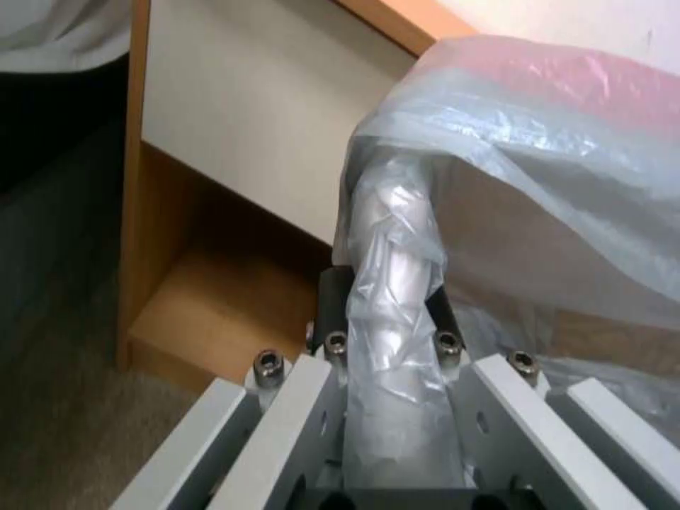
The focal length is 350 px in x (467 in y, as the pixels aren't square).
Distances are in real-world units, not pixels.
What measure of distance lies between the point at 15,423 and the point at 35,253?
0.149 m

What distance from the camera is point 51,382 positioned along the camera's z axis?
1.354 ft

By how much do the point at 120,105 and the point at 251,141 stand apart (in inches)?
11.33

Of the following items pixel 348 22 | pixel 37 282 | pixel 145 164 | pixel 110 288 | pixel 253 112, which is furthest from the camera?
pixel 110 288

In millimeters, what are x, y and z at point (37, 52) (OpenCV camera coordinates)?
(-227, -113, 255)

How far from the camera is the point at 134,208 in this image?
33.9 centimetres

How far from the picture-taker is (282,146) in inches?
11.39

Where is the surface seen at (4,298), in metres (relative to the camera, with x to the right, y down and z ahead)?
(-0.388, 0.039, 0.393)

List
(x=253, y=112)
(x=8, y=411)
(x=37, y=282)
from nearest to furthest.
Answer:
(x=253, y=112), (x=8, y=411), (x=37, y=282)

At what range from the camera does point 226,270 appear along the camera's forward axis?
548mm

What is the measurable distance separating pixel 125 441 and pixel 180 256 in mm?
202

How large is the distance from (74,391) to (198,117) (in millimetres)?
325

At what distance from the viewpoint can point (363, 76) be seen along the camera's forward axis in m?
0.256

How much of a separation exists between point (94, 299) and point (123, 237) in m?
0.191

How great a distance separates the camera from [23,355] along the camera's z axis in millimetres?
413

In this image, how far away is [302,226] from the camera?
1.059 ft

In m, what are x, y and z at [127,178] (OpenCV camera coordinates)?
(-0.202, -0.054, 0.325)

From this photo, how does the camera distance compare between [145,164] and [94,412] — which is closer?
[145,164]

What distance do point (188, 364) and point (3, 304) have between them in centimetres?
21.1

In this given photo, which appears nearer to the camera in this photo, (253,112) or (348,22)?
(348,22)

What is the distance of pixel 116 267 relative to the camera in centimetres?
52.8

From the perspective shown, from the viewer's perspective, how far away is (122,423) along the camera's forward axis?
1.385ft

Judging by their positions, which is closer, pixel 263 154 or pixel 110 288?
pixel 263 154
